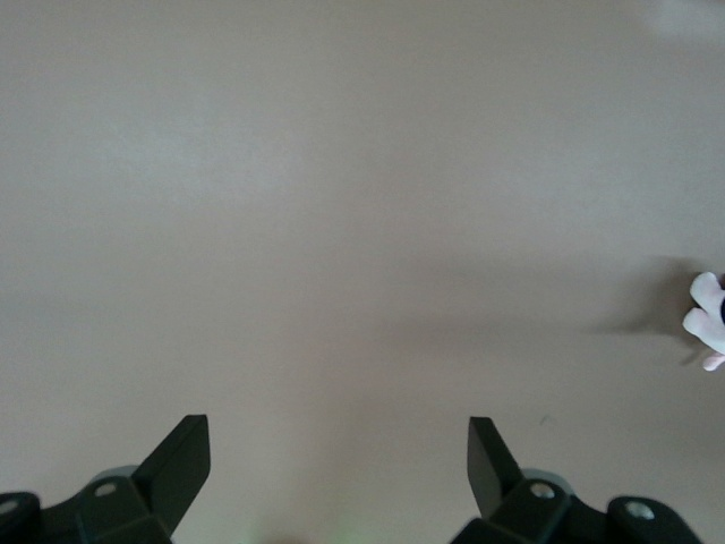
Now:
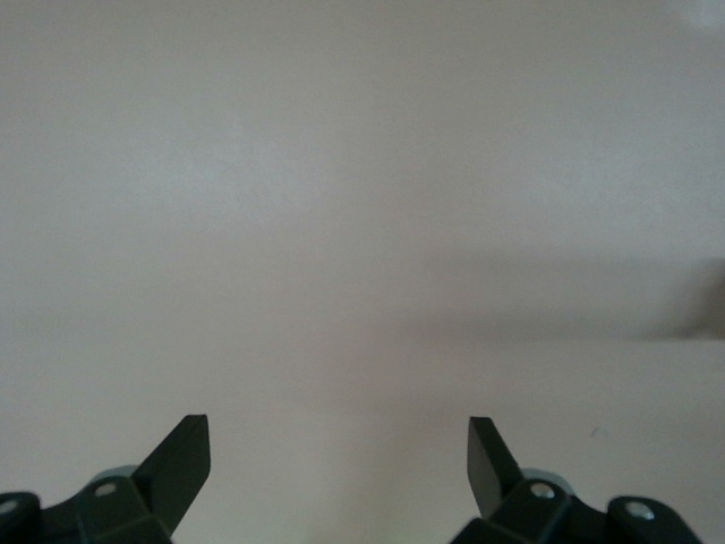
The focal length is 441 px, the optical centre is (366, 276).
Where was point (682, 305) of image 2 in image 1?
[630, 300]
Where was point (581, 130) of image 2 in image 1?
[544, 125]
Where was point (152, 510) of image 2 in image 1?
on the gripper
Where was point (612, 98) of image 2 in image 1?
[575, 95]
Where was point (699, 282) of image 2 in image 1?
[647, 279]
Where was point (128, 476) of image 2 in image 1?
on the gripper
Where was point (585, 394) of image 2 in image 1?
[536, 382]
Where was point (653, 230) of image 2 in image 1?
[607, 226]
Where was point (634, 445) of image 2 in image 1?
[580, 433]
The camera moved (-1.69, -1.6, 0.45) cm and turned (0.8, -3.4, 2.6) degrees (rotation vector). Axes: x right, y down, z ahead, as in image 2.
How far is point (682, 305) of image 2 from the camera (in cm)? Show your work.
Same point in image 1: (630, 300)
Lens distortion: small
Corrected for the turn = (630, 300) rotated by (-0.8, 3.4, -2.6) degrees = (668, 294)
Disparity in x = 668 - 682 = -14 px
Pixels from centre = 668 - 366 = 302 px
Depth = (focal length · move right - pixels from centre · move ahead) / disparity = (441 · (-1.69) - 302 · 0.45) / (-14) = (-745.29 - 135.9) / (-14) = -881.19 / (-14) = 62.9 cm
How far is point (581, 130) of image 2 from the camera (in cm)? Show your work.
Same point in image 1: (544, 125)
Lens distortion: small
Corrected for the turn = (544, 125) rotated by (-0.8, 3.4, -2.6) degrees = (567, 119)
Disparity in x = 567 - 581 = -14 px
Pixels from centre = 567 - 366 = 201 px
Depth = (focal length · move right - pixels from centre · move ahead) / disparity = (441 · (-1.69) - 201 · 0.45) / (-14) = (-745.29 - 90.45) / (-14) = -835.74 / (-14) = 59.7 cm
